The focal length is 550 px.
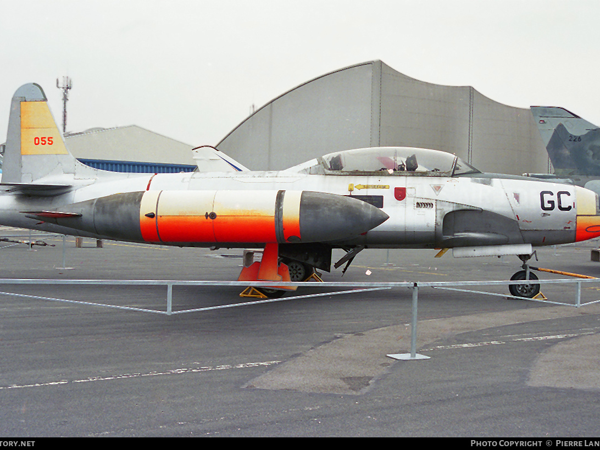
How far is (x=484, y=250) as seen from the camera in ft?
34.0

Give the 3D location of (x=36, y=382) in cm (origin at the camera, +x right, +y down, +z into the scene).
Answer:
(-248, 148, 514)

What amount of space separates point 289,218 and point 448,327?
284 centimetres

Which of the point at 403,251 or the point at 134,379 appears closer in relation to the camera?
the point at 134,379

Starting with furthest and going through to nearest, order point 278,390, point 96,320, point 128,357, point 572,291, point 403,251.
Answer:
point 403,251 > point 572,291 > point 96,320 > point 128,357 > point 278,390

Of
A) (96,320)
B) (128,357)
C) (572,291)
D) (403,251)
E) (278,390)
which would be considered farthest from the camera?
(403,251)

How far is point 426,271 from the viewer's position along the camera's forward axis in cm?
1623

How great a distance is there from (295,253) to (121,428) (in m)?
6.80

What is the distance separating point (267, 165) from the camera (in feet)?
141

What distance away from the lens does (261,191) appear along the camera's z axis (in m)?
8.80

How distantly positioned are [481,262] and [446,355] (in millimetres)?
13657

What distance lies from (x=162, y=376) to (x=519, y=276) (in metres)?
7.89

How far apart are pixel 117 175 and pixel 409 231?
253 inches

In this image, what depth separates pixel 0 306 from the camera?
9080mm

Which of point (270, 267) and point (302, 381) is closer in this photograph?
point (302, 381)

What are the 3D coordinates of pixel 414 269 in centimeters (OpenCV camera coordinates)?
(349, 136, 1677)

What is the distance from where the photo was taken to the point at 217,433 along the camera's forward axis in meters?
3.98

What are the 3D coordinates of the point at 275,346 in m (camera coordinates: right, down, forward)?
(-0.30, 1.49, 6.72)

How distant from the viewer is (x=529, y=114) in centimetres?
4211

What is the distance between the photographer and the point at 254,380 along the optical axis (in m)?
5.29

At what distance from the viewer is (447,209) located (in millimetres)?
10220

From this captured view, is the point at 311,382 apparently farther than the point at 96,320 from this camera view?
No

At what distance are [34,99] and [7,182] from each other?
2094 mm
